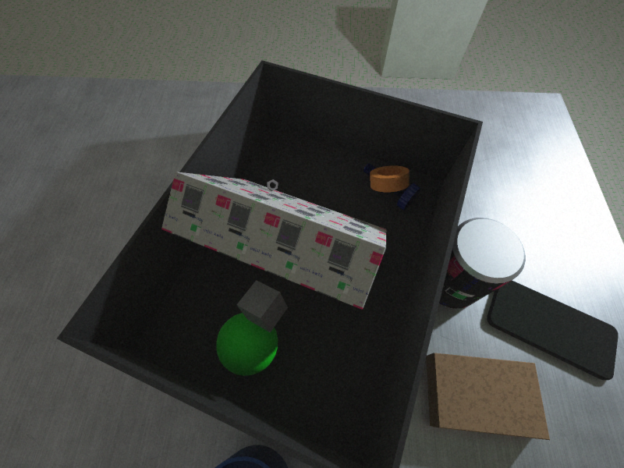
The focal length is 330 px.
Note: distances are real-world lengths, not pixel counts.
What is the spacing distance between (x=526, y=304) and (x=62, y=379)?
56.3 centimetres

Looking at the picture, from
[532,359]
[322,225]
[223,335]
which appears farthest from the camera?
[532,359]

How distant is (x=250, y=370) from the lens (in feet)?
1.108

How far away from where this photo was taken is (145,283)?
0.370 m

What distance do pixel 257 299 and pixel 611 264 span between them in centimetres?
47.5

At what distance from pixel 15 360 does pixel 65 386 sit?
0.243 feet

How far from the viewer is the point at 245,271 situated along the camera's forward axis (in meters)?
0.437

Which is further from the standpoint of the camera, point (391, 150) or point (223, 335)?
point (391, 150)

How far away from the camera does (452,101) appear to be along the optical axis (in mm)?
584

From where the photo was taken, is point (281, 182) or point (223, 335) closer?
point (223, 335)

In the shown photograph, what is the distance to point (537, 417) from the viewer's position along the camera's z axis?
337mm

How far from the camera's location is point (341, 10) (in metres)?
2.146

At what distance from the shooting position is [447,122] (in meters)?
0.414

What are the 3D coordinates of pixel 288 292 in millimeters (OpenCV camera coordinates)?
(-30, 76, 423)

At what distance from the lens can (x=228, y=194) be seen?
0.303m

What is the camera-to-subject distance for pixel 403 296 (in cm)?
42.1

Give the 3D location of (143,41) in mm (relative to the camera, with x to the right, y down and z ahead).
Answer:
(-1029, -1172, 2000)

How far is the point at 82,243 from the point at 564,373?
0.637 m

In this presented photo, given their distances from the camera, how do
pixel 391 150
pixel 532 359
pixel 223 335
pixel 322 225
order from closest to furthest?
pixel 322 225 < pixel 223 335 < pixel 532 359 < pixel 391 150

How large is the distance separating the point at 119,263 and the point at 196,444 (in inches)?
8.24

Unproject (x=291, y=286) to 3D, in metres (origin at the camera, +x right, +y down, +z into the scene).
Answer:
(-0.027, 0.069, 0.427)

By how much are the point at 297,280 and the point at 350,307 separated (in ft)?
0.465
